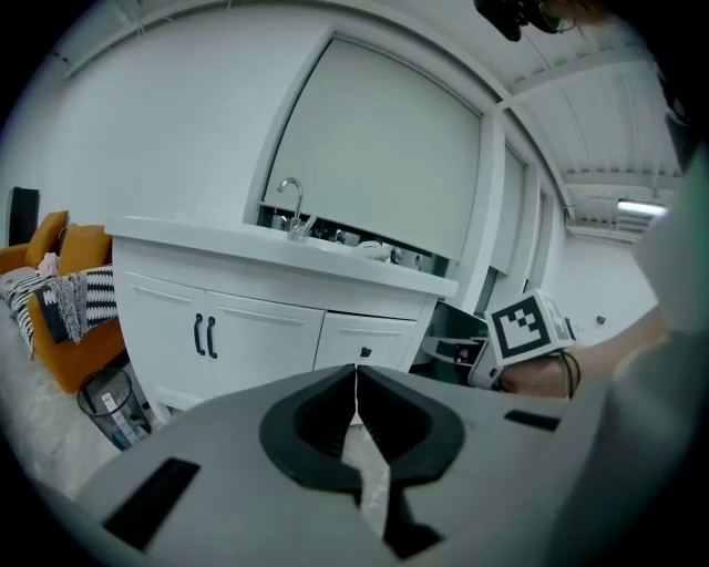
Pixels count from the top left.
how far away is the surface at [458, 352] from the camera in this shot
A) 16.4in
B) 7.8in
B
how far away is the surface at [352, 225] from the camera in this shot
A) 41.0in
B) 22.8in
A
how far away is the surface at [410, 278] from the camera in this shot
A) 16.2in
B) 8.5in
A
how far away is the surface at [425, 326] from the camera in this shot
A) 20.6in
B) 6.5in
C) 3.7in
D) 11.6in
A
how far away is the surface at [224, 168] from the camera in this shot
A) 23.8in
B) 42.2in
A
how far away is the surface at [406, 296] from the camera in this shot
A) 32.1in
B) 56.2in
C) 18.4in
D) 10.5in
C
